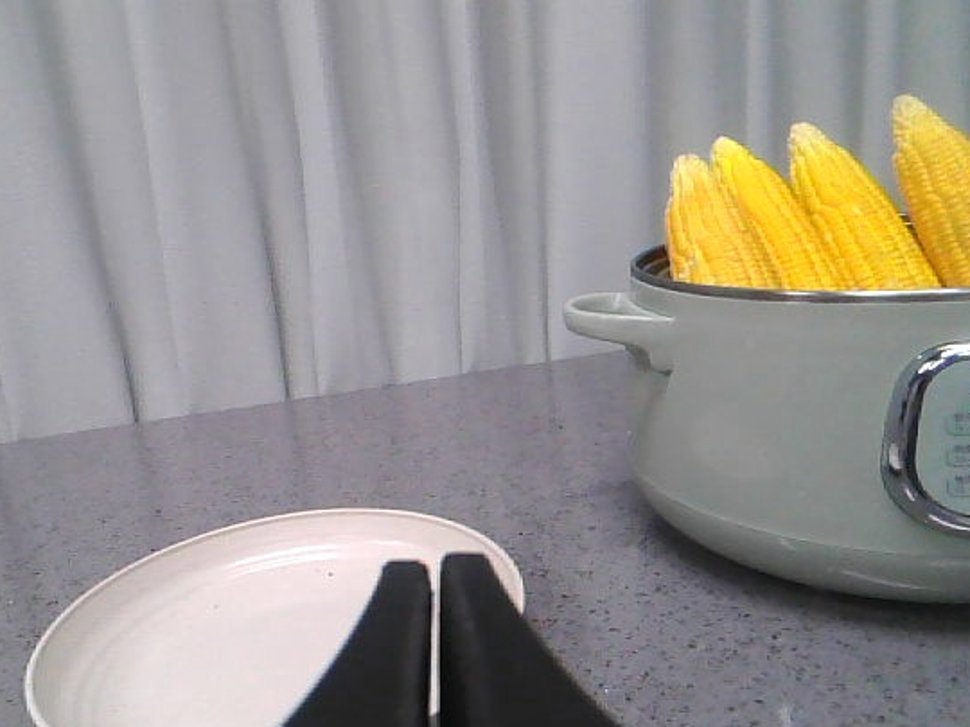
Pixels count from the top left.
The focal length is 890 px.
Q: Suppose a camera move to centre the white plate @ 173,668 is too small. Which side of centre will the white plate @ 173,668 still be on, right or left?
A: Left.
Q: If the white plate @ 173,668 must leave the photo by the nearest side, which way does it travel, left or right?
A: Left.
